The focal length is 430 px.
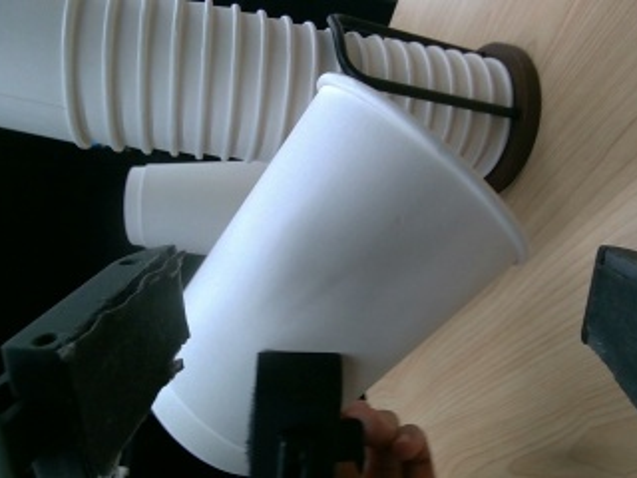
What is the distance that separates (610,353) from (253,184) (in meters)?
0.27

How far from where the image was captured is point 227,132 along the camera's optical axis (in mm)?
234

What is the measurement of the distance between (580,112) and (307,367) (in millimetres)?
204

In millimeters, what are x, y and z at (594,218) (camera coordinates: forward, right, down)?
(212, 141, -11)

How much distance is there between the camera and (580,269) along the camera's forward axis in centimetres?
22.0

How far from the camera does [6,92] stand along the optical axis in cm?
20.8

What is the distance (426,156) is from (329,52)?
155mm

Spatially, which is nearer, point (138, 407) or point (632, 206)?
point (138, 407)

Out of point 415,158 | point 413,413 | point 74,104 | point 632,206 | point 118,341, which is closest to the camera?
point 118,341

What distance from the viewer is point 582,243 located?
0.22 meters

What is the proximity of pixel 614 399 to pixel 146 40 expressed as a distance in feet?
0.92

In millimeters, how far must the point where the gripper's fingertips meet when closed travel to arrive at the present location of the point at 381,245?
6

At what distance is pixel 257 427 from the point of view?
0.11 metres

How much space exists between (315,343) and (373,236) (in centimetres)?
3.9

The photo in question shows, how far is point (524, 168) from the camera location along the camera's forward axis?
10.52 inches

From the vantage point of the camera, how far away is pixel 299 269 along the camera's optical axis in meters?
0.12

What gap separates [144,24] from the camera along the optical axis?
21.0 centimetres

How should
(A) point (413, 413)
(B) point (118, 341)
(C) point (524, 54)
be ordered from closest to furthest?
1. (B) point (118, 341)
2. (C) point (524, 54)
3. (A) point (413, 413)

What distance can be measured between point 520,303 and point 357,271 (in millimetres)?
192

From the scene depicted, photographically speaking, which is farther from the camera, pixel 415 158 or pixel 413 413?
pixel 413 413

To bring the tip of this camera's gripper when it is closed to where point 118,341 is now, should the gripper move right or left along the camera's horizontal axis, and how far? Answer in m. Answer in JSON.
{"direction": "left", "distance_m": 0.047}

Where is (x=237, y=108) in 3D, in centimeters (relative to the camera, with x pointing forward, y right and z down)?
(22.7, -4.1, -6.8)

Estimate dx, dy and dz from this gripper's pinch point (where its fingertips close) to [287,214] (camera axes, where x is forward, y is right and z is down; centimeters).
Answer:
(1.0, -2.5, -1.3)

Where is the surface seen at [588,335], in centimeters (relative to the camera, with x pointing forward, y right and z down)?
(8.4, 5.5, 2.0)

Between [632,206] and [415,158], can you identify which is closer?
[415,158]

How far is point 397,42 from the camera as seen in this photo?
0.834 ft

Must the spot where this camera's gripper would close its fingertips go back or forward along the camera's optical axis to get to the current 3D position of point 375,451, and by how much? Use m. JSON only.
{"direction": "forward", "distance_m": 0.112}
